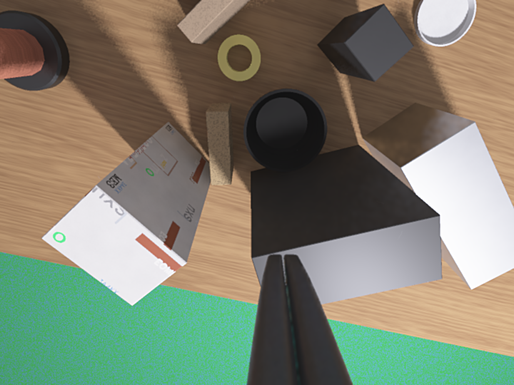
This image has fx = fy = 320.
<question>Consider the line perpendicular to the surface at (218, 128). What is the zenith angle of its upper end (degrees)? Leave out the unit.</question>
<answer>0</answer>
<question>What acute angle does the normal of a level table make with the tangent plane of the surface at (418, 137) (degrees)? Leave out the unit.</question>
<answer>0</answer>
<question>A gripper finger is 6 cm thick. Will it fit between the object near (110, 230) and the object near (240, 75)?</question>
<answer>Yes</answer>
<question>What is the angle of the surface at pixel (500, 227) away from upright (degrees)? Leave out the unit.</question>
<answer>90</answer>
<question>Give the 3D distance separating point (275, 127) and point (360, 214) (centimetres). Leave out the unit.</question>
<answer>20</answer>
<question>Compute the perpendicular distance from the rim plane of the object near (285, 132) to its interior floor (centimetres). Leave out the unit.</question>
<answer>5</answer>
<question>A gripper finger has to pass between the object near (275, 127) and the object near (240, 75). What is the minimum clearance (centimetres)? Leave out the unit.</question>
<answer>3</answer>
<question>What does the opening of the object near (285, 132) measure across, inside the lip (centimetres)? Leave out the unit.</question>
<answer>10</answer>
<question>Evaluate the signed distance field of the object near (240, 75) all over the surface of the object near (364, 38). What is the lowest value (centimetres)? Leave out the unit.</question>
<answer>7</answer>
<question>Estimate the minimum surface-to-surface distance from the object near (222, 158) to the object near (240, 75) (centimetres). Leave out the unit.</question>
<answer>3</answer>
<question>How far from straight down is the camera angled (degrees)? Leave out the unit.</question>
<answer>24</answer>
